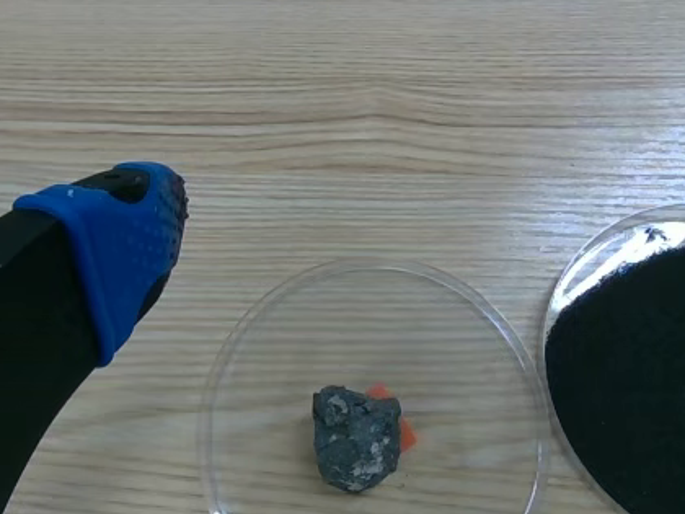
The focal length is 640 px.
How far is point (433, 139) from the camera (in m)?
0.215
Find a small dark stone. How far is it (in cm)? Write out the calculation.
Location: (359, 438)
Endpoints: (315, 439), (400, 439)
Apparent span = 400 - 315 = 85 px
True span ≈ 2.2 cm
Depth = focal length · true span / apparent span = 640 · 2.2 / 85 = 16.6 cm
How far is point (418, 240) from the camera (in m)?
0.202
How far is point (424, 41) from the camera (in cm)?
23.0
